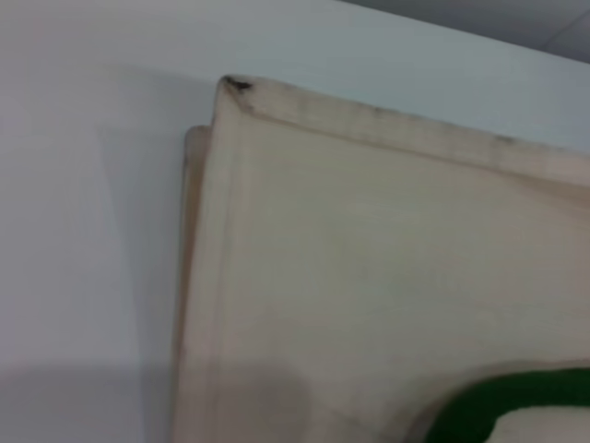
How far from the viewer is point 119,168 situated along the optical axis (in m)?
0.220

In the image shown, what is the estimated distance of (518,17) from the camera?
359 mm

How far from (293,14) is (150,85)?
3.41 inches

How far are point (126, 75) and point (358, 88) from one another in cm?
11.4

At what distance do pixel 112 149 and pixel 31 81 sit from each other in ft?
0.127

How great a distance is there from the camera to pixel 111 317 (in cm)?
20.1

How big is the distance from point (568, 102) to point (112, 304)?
1.008ft

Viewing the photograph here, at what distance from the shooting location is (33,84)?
0.710 ft

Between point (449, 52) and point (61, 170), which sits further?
point (449, 52)

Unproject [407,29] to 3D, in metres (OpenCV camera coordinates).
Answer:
(0.066, -0.107, 0.313)

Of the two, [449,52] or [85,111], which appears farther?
[449,52]

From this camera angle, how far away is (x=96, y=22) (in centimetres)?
23.6

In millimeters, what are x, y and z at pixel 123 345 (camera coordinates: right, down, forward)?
(-59, 43, 200)

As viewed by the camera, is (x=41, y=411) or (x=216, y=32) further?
(x=216, y=32)

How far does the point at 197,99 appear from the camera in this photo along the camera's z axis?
0.245m

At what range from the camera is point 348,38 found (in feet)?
0.958

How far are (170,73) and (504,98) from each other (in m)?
0.201

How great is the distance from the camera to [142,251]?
21.4 cm

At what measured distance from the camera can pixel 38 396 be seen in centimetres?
18.5

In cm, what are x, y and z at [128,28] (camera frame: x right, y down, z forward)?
(-6.8, -8.3, 24.1)

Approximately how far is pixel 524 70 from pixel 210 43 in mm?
203
